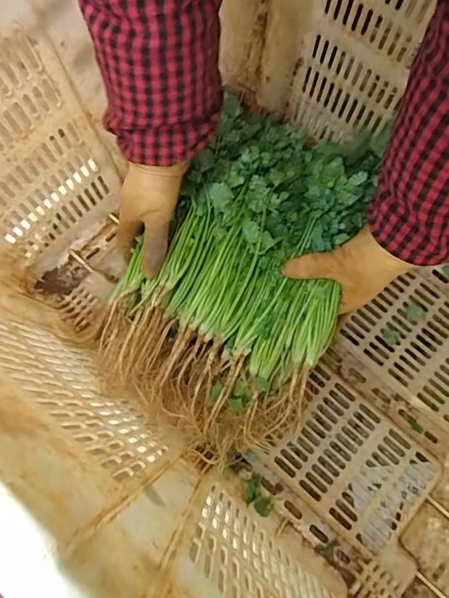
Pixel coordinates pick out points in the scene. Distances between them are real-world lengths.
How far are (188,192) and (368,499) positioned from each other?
38.3 centimetres

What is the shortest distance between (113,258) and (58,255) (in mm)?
68

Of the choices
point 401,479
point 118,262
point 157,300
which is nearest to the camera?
point 157,300

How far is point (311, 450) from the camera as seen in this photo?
49.9 cm

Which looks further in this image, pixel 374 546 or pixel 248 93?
pixel 248 93

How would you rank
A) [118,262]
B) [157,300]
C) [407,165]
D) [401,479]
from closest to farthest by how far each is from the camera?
[407,165] → [157,300] → [401,479] → [118,262]

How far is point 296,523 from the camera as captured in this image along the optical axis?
0.484 metres

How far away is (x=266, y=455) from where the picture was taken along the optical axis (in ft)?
1.631

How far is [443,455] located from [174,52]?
0.489 m

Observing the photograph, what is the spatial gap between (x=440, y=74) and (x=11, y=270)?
44.9cm

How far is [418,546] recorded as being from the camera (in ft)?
1.568

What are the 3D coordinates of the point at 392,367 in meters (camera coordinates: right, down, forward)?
(0.199, 0.081, 0.530)

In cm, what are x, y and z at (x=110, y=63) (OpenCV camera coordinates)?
(-8.9, -18.3, 34.7)

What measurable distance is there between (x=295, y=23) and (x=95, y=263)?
353mm

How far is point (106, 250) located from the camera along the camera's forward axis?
567mm

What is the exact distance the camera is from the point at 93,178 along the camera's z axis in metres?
0.525

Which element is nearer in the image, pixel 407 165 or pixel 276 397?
pixel 407 165

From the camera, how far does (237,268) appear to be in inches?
18.66

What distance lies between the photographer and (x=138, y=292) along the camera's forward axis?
0.449 meters

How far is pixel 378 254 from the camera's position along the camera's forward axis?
0.422m

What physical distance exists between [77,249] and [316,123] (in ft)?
1.123

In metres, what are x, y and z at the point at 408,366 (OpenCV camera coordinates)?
(0.217, 0.080, 0.526)

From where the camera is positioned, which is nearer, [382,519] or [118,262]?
[382,519]
